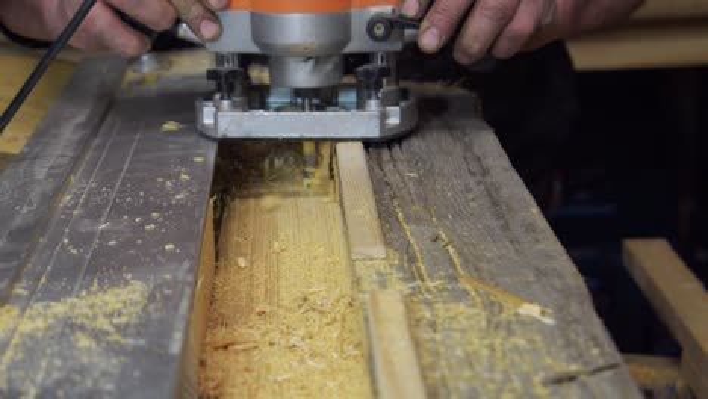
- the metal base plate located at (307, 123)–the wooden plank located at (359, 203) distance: 117mm
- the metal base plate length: 158mm
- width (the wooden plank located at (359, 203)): 21mm
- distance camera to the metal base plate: 955mm
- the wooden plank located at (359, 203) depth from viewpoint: 860mm
